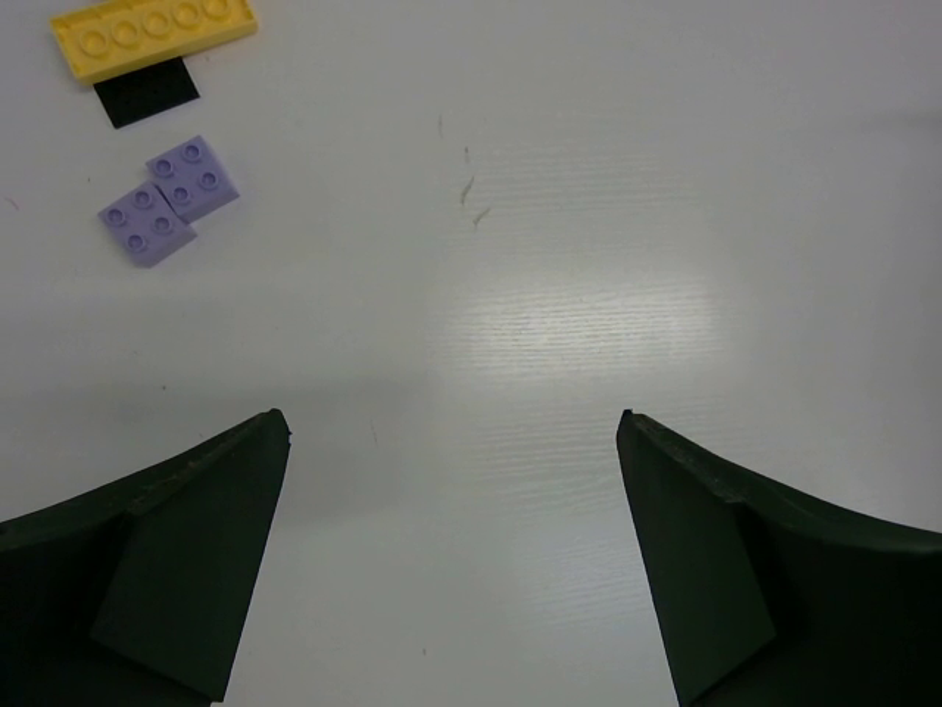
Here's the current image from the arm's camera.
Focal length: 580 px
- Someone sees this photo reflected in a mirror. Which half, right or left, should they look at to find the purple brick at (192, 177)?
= right
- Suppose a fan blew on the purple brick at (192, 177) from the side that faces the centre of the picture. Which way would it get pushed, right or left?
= left
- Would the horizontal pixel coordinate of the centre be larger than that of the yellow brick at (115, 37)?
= yes
